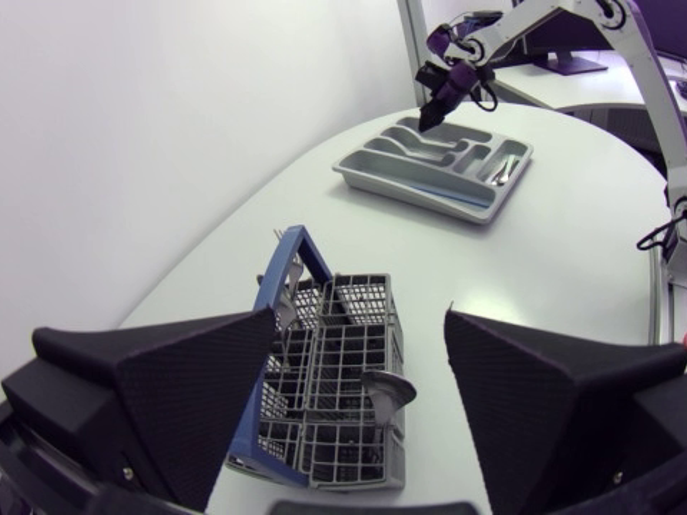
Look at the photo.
<question>Depth of pixel (236, 22) from the viewer?</question>
<answer>Approx. 618 millimeters</answer>
<question>What is the direct line distance between pixel (564, 268) and pixel (236, 22)?</question>
<answer>Approx. 878 millimeters</answer>
<question>When you look at this photo, can you tell me which of the two, pixel (444, 263) or pixel (394, 495), is positioned farther away from the camera that took it?</question>
<answer>Pixel (444, 263)</answer>
<question>Now find how far pixel (348, 238) is from pixel (394, 495).</question>
<answer>Approx. 432 millimeters</answer>
<question>I'd like the distance from the camera to pixel (375, 13).</question>
<answer>Approx. 958 millimeters</answer>
